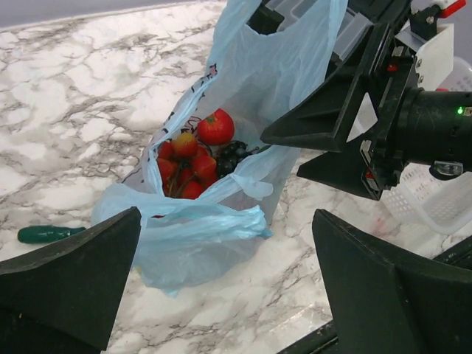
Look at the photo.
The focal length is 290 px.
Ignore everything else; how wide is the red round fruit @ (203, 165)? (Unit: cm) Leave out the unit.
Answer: 3.8
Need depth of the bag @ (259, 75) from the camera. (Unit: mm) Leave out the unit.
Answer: 328
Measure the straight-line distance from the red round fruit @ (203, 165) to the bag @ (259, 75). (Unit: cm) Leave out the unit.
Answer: 17.3
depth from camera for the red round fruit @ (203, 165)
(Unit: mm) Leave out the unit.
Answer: 449
